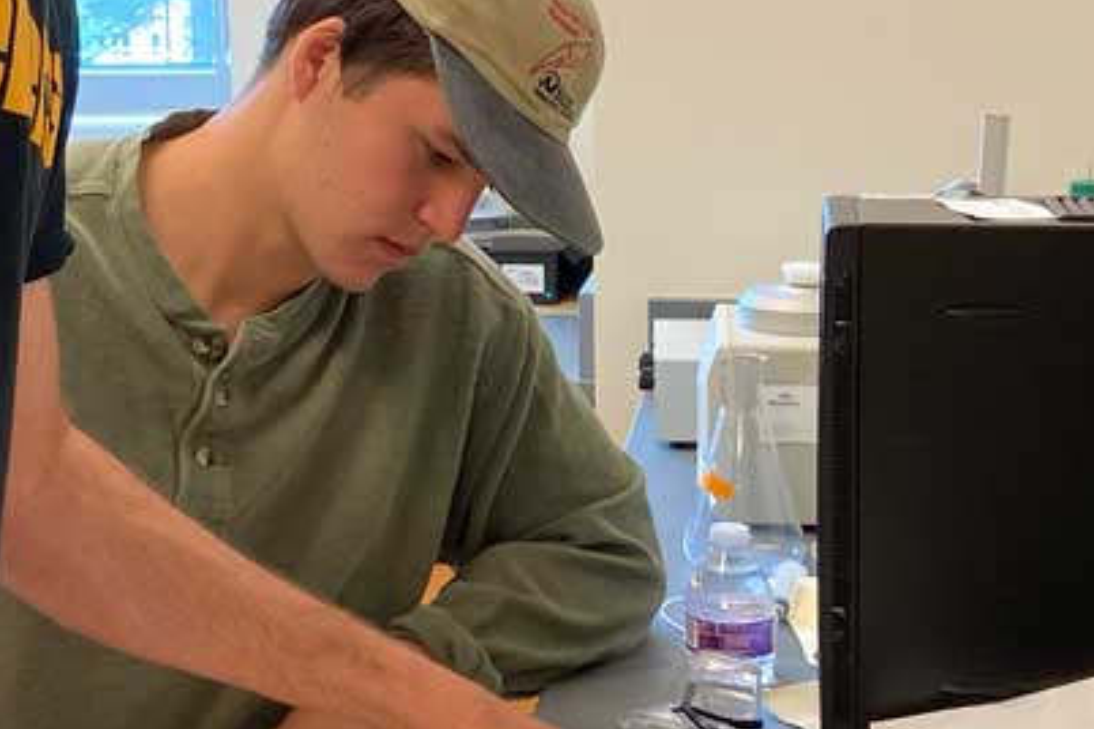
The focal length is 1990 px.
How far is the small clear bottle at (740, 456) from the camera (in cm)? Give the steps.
Edge pixels: (719, 343), (702, 562)
Actual size ~ 20.0 cm
Size in pixels = sqrt((719 - 702)**2 + (562 - 343)**2) = 220 px
Depth = focal length * actual size / size in pixels = 1990 * 20.0 / 220 = 180.9 cm
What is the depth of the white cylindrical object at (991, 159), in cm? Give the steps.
Edge pixels: (998, 113), (989, 196)
Actual size ~ 8.5 cm
Size in pixels = sqrt((998 - 989)**2 + (196 - 113)**2) = 83 px
Depth = focal length * actual size / size in pixels = 1990 * 8.5 / 83 = 203.8 cm
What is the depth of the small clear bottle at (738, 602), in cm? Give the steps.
Edge pixels: (740, 521), (726, 658)
Actual size ~ 9.6 cm
Size in pixels = sqrt((740 - 726)**2 + (658 - 521)**2) = 138 px
Depth = focal length * actual size / size in pixels = 1990 * 9.6 / 138 = 138.4 cm
